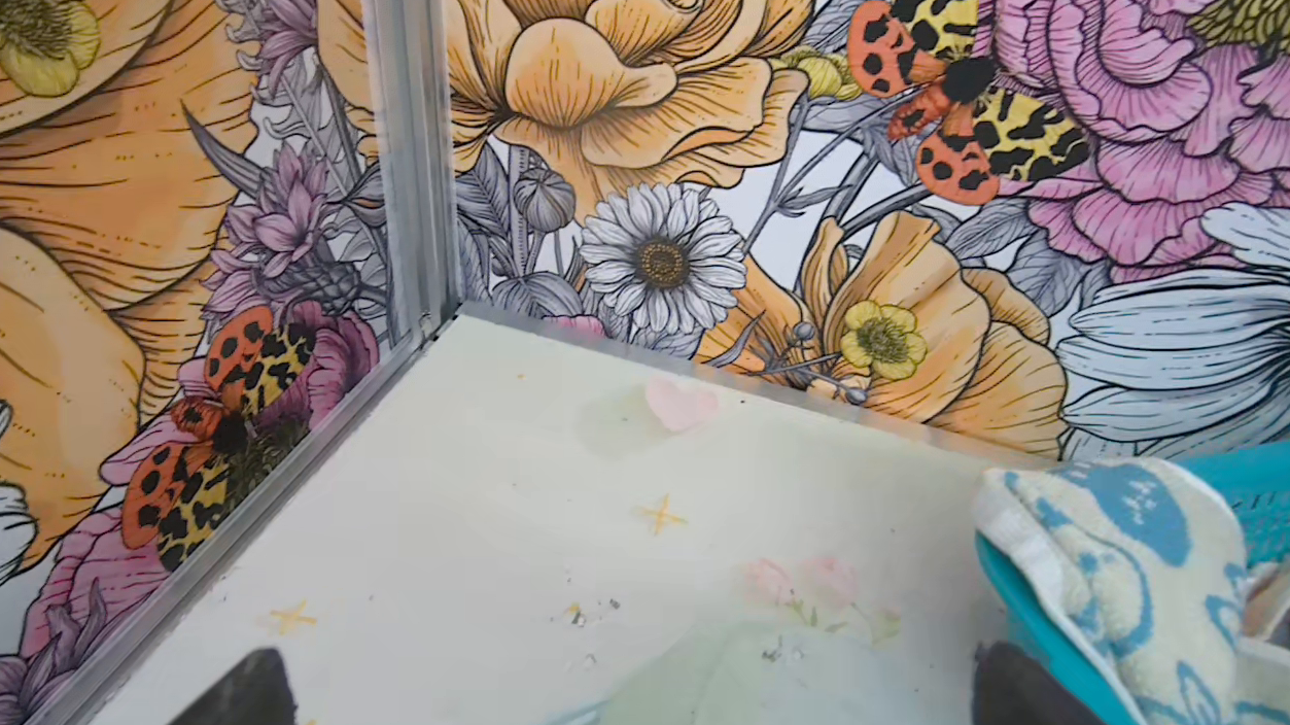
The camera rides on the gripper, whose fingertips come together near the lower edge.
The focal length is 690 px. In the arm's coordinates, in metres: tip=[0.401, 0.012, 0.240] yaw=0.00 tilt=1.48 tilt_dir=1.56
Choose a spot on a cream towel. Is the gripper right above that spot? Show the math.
Cream towel: pixel (1138, 609)
Going straight down, the gripper lands: below the picture
Error right in the picture ≈ 0.198 m
Error up in the picture ≈ 0.105 m
Picture right, in the arm's axes = (cos(yaw), sin(yaw)) = (cos(0.00), sin(0.00)) = (1.000, 0.000)
Picture up, in the arm's axes = (-sin(yaw), cos(yaw)) = (0.000, 1.000)
Move = error right · picture right + error up · picture up = 0.198 · (1.000, 0.000) + 0.105 · (0.000, 1.000) = (0.198, 0.105) m
New position = tip + move = (0.401, 0.012) + (0.198, 0.105) = (0.599, 0.117) m
Length of the move = √(0.198² + 0.105²) = 0.224 m
Lined up (within 0.02 m)? 0.224 ≥ 0.02, so no
